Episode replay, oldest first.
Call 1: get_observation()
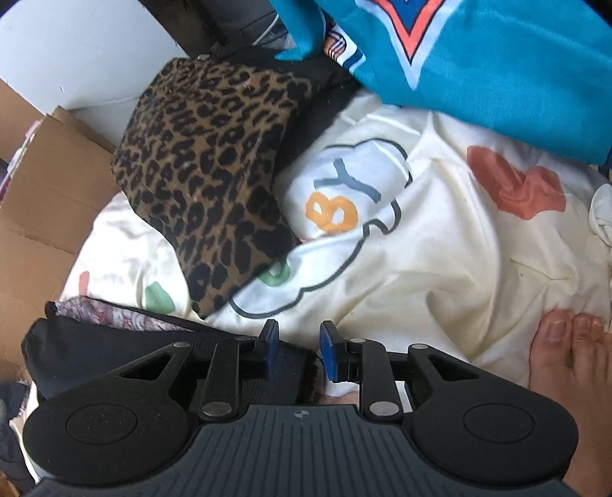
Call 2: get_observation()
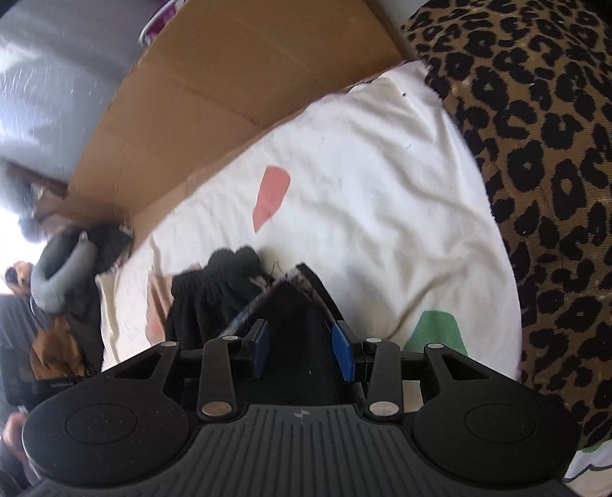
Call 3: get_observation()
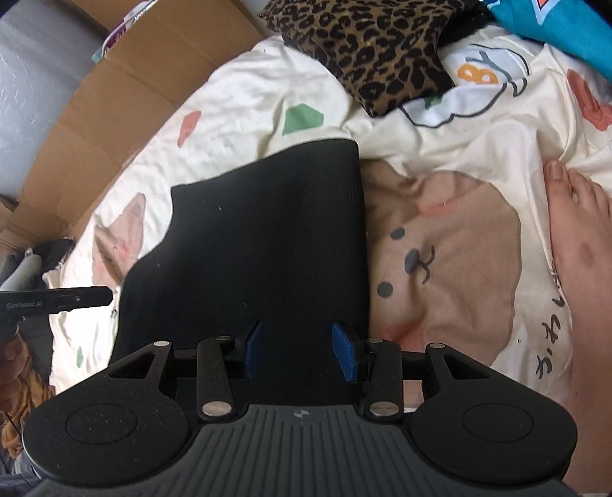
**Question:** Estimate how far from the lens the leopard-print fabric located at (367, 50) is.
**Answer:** roughly 236 mm

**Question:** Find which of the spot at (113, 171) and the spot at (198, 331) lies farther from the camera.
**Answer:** the spot at (113, 171)

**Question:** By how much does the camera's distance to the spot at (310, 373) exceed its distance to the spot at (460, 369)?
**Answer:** roughly 102 mm

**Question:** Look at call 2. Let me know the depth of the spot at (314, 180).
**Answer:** roughly 286 mm

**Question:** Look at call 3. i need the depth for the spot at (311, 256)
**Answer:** roughly 199 mm

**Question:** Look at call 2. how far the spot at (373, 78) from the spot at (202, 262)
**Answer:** roughly 332 mm

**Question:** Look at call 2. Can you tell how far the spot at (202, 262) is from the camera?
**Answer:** roughly 381 mm

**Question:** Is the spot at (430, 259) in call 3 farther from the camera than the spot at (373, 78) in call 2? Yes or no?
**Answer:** no

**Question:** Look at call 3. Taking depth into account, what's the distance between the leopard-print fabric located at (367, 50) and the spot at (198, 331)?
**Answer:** roughly 326 mm

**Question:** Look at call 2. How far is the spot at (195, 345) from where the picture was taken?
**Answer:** roughly 288 mm

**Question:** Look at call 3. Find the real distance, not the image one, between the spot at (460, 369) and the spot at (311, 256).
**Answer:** roughly 138 mm

